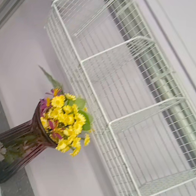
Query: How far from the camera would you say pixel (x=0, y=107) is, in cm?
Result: 69.2
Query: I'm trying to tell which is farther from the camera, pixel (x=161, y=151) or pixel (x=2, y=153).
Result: pixel (x=161, y=151)
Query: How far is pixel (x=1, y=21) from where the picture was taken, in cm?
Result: 72.1
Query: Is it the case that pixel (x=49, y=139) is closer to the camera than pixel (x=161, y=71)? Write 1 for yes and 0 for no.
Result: 1
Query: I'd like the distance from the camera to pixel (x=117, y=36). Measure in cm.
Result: 61.5
